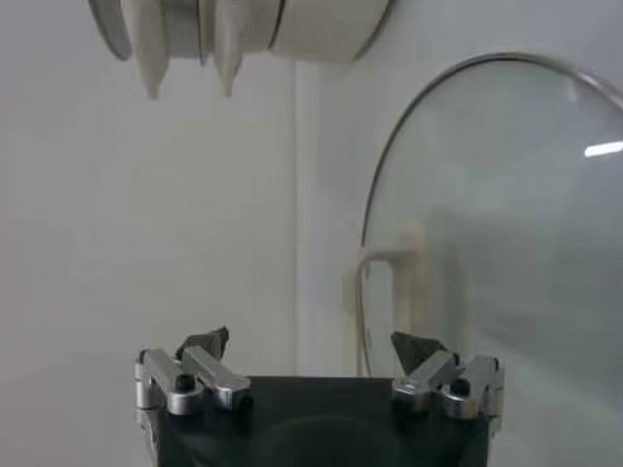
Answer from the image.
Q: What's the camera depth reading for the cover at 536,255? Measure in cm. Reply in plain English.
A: Somewhere near 21.5 cm.
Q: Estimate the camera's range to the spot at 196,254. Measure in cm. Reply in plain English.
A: It's 64.3 cm away.
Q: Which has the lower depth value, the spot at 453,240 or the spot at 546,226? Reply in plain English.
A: The spot at 546,226 is closest.
